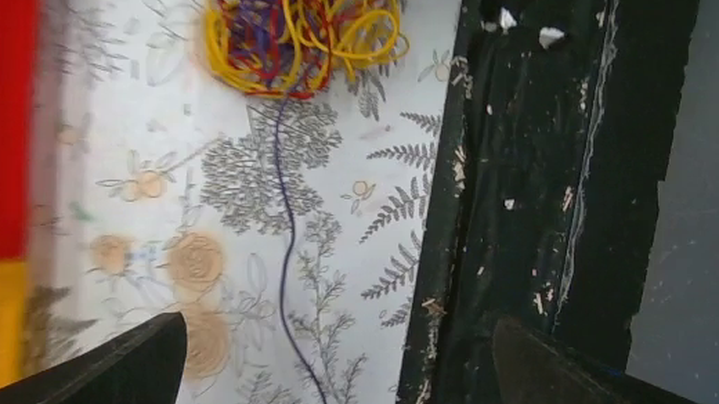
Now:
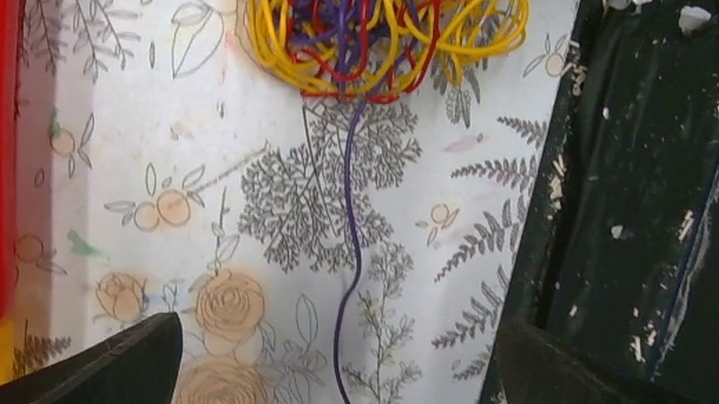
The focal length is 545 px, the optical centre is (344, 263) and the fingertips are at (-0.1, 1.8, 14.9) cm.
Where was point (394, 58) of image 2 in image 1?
[303, 64]
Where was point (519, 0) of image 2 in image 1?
[394, 20]
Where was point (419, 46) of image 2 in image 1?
[323, 55]
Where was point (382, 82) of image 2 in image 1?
[299, 83]
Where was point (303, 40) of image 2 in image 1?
[239, 53]
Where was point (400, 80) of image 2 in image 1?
[312, 81]
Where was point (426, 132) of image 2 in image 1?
[345, 124]
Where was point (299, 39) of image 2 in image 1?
[236, 52]
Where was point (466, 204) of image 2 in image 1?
[381, 180]
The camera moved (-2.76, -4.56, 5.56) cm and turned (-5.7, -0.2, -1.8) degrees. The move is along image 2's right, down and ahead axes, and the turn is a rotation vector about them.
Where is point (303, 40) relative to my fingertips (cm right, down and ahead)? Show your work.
In image 1: (239, 53)
Lens distortion: small
With the camera's turn undone = (239, 53) rotated by (5.7, 0.2, 1.8) degrees = (244, -15)
Disparity in x = 244 − 303 = -59 px
Pixels from centre = 244 − 344 = -100 px
Depth = (focal length × move right − pixels from centre × move ahead) ÷ disparity = (545 × (-2.76) − (-100) × 5.56) ÷ (-59) = (-1504.2 − (-556)) ÷ (-59) = -948.2 ÷ (-59) = 16.1 cm
Right of the camera = (x − centre x) × depth ÷ focal length = (303 − 344) × 16.1 ÷ 545 = -1.2 cm
Down from the camera = (y − centre y) × depth ÷ focal length = (40 − 263) × 16.1 ÷ 545 = -6.6 cm
Offset = (right, down, depth) − fingertips = (-1.2, -6.6, 16.1) − (-0.1, 1.8, 14.9) = (-1.1, -8.4, 1.2) cm
Would the fingertips close on that exact spot? no
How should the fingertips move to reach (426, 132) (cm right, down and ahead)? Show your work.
In image 1: (345, 124)
Lens distortion: small
With the camera's turn undone = (345, 124) rotated by (5.7, 0.2, 1.8) degrees = (352, 65)
Disparity in x = 352 − 426 = -74 px
Pixels from centre = 352 − 344 = 8 px
Depth = (focal length × move right − pixels from centre × move ahead) ÷ disparity = (545 × (-2.76) − 8 × 5.56) ÷ (-74) = (-1504.2 − 44.48) ÷ (-74) = -1548.68 ÷ (-74) = 20.9 cm
Right of the camera = (x − centre x) × depth ÷ focal length = (426 − 344) × 20.9 ÷ 545 = 3.1 cm
Down from the camera = (y − centre y) × depth ÷ focal length = (132 − 263) × 20.9 ÷ 545 = -5.0 cm
Offset = (right, down, depth) − fingertips = (3.1, -5.0, 20.9) − (-0.1, 1.8, 14.9) = (3.2, -6.8, 6.0) cm
Would the fingertips close on that exact spot? no
